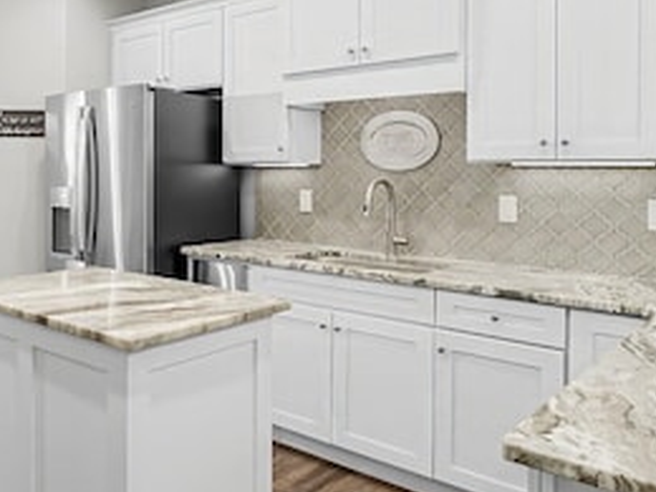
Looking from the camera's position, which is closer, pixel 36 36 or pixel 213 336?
pixel 213 336

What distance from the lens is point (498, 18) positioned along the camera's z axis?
2.93 m

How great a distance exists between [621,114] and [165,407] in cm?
197

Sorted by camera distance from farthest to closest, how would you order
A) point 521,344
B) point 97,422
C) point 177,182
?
point 177,182 → point 521,344 → point 97,422

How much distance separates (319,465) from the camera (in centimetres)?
326

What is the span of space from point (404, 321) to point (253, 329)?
986 millimetres

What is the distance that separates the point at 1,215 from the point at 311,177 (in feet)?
6.60

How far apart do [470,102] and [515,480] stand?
1.44 metres

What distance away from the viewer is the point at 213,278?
3.52 m

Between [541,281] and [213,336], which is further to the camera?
[541,281]

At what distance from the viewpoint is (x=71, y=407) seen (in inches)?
71.2

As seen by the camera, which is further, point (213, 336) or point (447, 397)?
point (447, 397)

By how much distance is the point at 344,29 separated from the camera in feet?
10.6

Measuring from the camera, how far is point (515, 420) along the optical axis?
275 cm

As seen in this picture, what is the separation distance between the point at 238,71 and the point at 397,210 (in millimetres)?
1123

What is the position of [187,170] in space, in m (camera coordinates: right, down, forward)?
(-0.78, -0.42, 3.72)

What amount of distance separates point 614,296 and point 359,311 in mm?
918

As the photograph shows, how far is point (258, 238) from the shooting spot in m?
4.10

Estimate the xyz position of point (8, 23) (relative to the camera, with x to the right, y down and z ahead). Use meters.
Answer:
(-2.04, -1.42, 4.02)

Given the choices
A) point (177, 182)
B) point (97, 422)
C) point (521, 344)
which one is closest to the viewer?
point (97, 422)

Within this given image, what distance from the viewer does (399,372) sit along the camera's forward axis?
117 inches

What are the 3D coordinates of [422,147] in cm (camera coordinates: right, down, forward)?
(42, -48, 348)

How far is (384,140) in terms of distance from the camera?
360 centimetres
